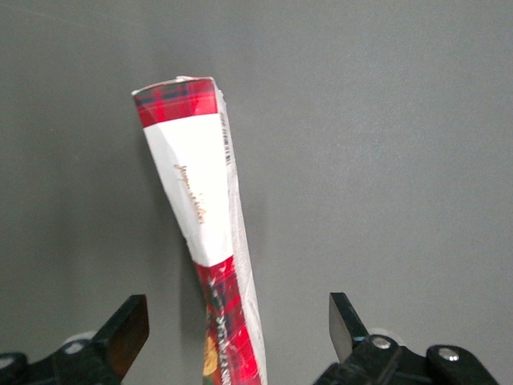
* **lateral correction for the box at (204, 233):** 1.5 cm to the left
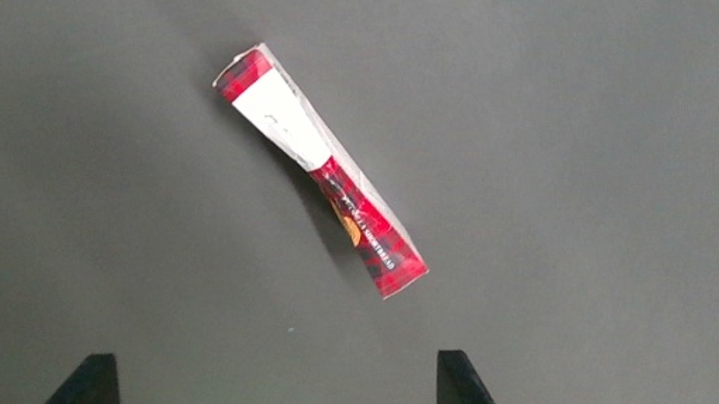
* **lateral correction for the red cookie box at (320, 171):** 1.8 cm to the right
